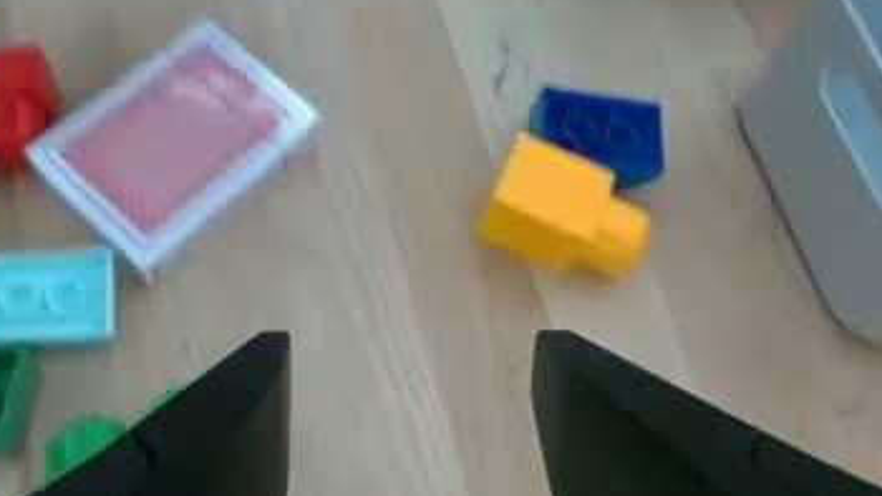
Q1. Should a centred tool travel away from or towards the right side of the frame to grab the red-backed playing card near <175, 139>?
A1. away from

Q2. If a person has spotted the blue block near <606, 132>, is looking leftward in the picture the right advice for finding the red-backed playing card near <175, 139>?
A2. yes

